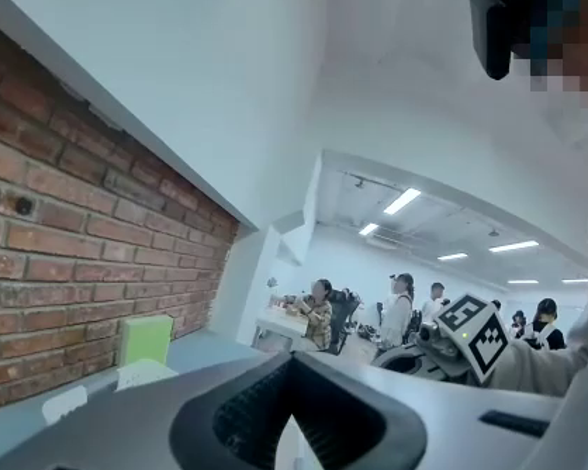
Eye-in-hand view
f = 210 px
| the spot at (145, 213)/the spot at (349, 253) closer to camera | The spot at (145, 213). |
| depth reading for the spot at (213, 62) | 448 mm. |
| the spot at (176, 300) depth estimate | 830 mm. |
